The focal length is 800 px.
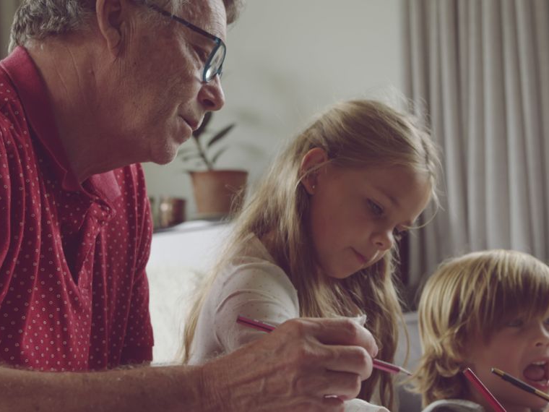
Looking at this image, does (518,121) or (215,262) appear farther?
(518,121)

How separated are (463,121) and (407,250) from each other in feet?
1.99

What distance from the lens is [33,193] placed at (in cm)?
110

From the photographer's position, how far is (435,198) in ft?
5.18

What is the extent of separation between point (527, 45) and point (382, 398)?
2.03m

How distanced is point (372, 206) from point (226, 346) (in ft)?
1.22

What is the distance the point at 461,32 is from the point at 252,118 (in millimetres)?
1326

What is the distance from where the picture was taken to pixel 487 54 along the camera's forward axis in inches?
125

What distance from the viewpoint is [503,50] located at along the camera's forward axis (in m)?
3.17

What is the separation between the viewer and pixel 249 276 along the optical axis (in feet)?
3.86

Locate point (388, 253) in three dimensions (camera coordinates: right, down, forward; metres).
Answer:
(0.22, 0.09, 1.55)

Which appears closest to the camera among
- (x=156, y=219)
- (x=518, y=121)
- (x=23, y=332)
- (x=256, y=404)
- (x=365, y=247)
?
(x=256, y=404)

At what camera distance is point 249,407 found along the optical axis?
835 mm

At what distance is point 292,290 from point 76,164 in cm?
38

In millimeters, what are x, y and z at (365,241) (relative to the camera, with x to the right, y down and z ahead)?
(151, 60, 1324)

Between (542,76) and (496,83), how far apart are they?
200mm

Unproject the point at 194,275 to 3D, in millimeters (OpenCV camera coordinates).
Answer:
(-265, 232, 2671)

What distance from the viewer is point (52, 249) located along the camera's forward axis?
1.17m

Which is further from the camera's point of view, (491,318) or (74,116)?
(491,318)

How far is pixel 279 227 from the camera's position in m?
1.37

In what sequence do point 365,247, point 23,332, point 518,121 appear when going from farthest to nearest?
1. point 518,121
2. point 365,247
3. point 23,332

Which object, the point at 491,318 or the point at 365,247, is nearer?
the point at 365,247

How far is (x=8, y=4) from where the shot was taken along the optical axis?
454cm
